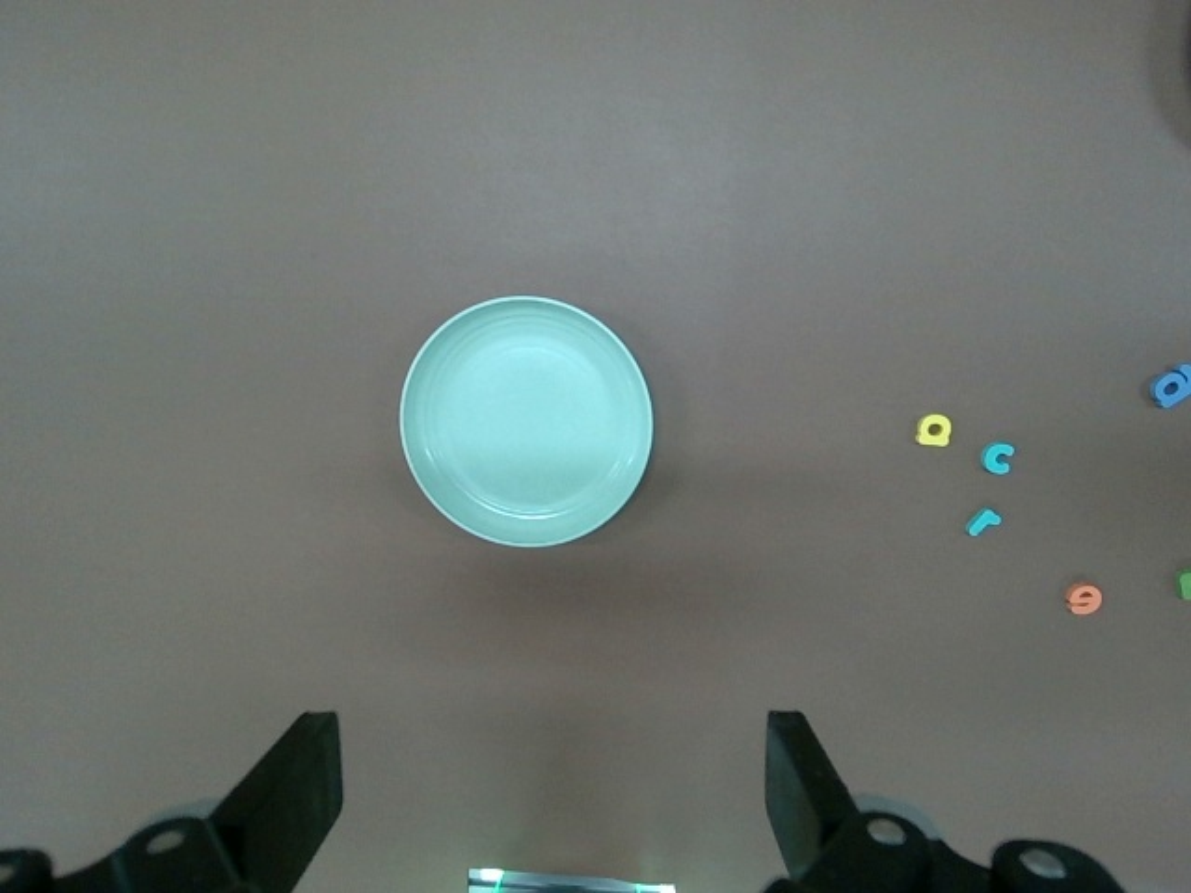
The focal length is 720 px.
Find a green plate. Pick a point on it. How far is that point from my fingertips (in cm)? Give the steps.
Where the fingertips would meet: pixel (556, 727), depth ≈ 16.4 cm
Green plate: pixel (527, 413), depth ≈ 58.3 cm
Forward = object depth - fingertip depth = 58.3 - 16.4 = 41.9 cm
Right of the fingertips ≈ -4.9 cm
Down from the fingertips ≈ -9.5 cm
Total distance = √(forward² + right² + down²) = √(41.9² + (-4.9)² + (-9.5)²) = 43.2 cm
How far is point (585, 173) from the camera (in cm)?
54.6
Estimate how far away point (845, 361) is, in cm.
56.7
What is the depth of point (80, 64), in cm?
54.5
